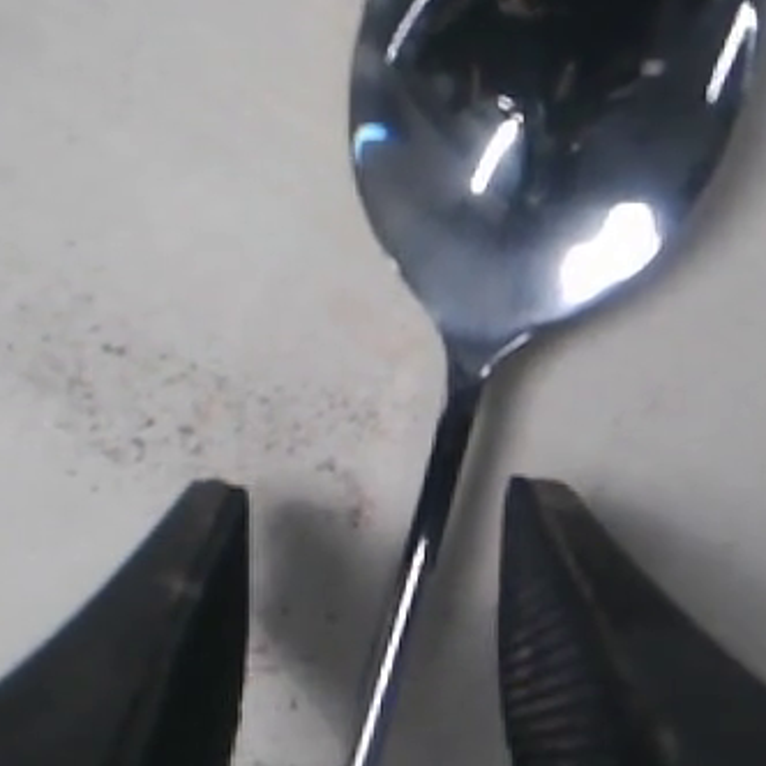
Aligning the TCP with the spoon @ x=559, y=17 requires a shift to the right.
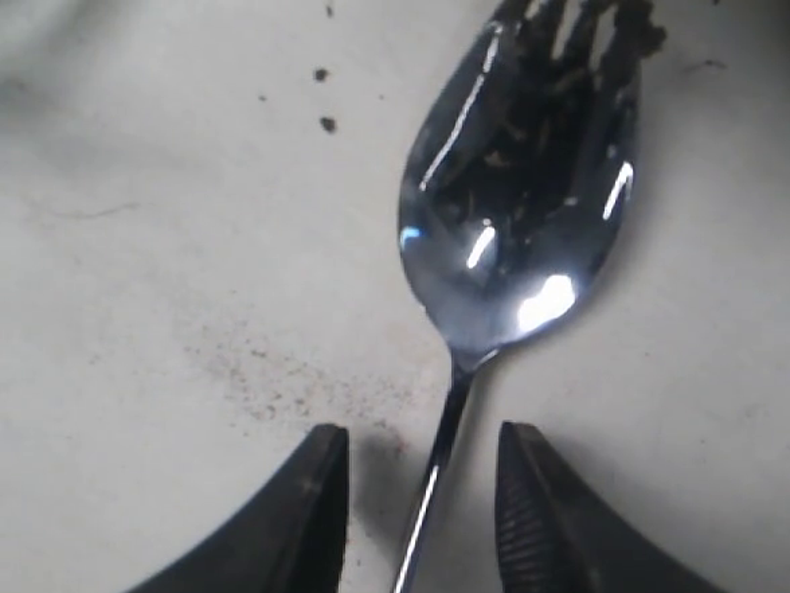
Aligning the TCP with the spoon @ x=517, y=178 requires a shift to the right.
